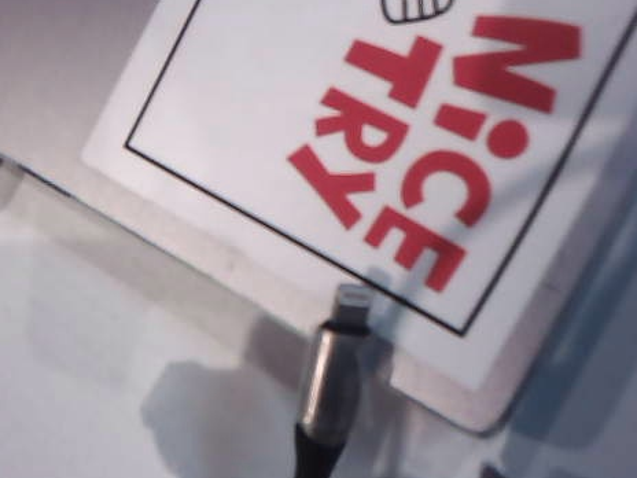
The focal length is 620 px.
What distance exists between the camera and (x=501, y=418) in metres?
0.102

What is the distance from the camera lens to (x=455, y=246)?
0.107 meters

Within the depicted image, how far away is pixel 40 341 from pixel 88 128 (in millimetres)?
55

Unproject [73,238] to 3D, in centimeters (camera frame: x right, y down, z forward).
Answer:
(-6.0, 0.0, 15.1)

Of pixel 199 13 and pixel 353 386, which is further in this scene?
pixel 199 13

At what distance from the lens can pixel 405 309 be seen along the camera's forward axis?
0.353ft

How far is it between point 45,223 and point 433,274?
10.0 centimetres

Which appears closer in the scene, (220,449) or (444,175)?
(444,175)

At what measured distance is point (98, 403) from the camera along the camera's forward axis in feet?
0.467

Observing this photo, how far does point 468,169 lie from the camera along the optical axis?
108 millimetres

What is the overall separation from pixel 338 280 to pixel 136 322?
2.25 inches

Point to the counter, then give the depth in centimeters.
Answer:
[83, 370], 14.5 centimeters

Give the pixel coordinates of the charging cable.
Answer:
(326, 399)

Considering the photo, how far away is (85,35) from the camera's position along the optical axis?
0.134 meters

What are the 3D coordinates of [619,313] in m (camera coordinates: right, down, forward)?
(0.055, 0.014, 0.117)

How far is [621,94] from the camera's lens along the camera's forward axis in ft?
0.341

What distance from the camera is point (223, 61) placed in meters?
0.124

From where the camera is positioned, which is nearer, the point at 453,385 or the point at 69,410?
the point at 453,385
